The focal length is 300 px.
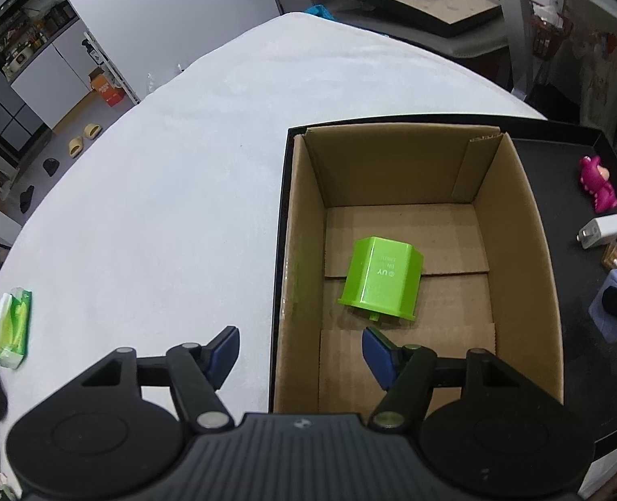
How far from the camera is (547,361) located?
0.117 metres

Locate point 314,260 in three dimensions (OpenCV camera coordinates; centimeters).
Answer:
(0.4, 0.7, 20.7)

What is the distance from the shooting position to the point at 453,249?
0.225 meters

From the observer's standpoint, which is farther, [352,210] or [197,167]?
[197,167]

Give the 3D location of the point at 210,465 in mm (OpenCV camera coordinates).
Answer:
(-18, 39, 42)

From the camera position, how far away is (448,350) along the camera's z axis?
19.3 cm

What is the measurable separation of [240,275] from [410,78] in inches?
12.98

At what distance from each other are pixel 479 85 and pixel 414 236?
0.260 m

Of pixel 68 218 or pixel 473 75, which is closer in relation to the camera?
pixel 473 75

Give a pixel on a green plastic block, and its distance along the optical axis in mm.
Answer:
(379, 280), 183 mm

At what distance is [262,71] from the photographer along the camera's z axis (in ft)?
1.379

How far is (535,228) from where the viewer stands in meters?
0.137

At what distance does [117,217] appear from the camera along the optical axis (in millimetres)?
352

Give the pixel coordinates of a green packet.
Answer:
[12, 326]

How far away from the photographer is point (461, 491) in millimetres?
35

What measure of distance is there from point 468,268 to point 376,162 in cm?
11.0

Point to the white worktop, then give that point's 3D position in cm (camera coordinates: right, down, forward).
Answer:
(164, 213), at (-17.2, -4.5, 32.8)

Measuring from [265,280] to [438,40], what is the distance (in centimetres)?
51.8

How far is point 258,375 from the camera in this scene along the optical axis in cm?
22.5

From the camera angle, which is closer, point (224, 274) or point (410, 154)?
point (410, 154)
